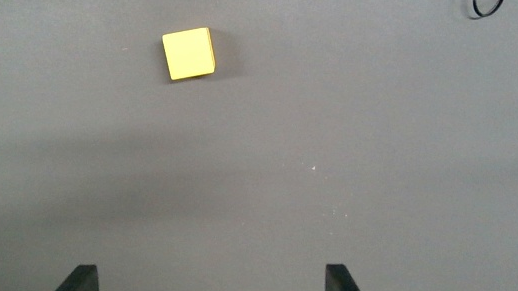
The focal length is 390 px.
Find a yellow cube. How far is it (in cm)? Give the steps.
Location: (188, 49)
Opposite edges: (185, 31), (193, 76)
Size in the image = sqrt((193 - 185)**2 + (76 - 31)**2) = 46 px
Actual size ~ 5.0 cm
Distance = focal length * actual size / size in the image = 390 * 5.0 / 46 = 42.4 cm
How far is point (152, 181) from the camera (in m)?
0.52
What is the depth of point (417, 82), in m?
0.49
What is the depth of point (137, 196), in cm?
52.7
